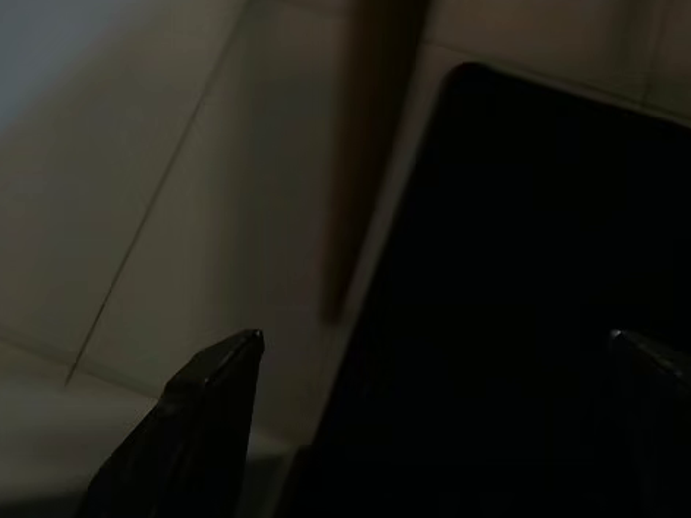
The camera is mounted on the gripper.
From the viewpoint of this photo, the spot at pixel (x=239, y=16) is 88.1 cm away.
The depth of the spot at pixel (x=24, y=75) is 88.5 cm.
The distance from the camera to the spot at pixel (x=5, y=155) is 85.6 cm.
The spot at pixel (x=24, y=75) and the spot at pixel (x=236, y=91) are 31.4 cm apart.
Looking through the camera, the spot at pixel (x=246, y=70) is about 85.3 cm away.
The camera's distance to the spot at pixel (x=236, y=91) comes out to 84.5 cm.
